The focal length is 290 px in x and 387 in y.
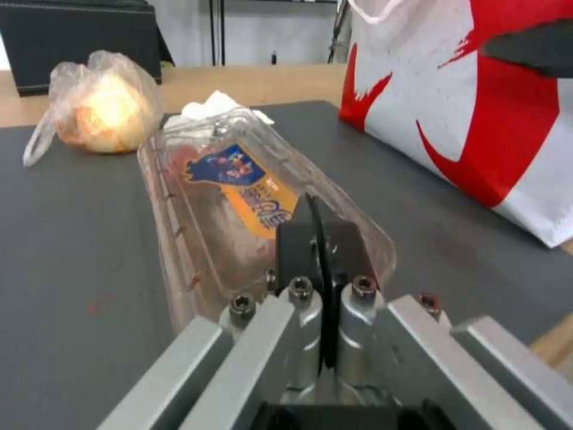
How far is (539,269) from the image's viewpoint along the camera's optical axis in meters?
0.22

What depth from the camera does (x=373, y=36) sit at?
1.036 ft

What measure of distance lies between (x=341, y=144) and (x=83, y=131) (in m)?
0.29

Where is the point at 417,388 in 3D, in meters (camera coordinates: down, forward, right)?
(0.033, 0.073, 0.034)

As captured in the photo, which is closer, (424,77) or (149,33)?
(424,77)

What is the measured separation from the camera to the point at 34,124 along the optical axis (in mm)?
341

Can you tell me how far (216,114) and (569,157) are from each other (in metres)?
0.33

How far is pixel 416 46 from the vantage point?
0.878ft

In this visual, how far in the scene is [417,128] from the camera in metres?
0.30

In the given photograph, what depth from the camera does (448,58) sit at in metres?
0.24

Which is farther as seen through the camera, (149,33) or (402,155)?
(149,33)

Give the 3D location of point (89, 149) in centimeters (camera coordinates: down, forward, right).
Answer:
(-5.1, 29.0, -19.9)

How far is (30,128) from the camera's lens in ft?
1.09

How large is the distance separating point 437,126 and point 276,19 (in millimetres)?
3076

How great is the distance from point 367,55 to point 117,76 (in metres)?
0.28

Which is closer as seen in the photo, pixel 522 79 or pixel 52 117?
pixel 522 79

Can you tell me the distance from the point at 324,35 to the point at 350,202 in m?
3.44

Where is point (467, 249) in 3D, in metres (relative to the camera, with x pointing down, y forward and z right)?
(0.020, 0.233, 0.147)

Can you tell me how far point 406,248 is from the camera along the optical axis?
0.23m

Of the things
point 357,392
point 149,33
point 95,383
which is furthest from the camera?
point 149,33

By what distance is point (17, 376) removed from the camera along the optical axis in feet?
0.46

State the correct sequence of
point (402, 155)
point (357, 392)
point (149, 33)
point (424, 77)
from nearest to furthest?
point (357, 392)
point (424, 77)
point (402, 155)
point (149, 33)

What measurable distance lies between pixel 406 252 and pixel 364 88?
0.20 metres
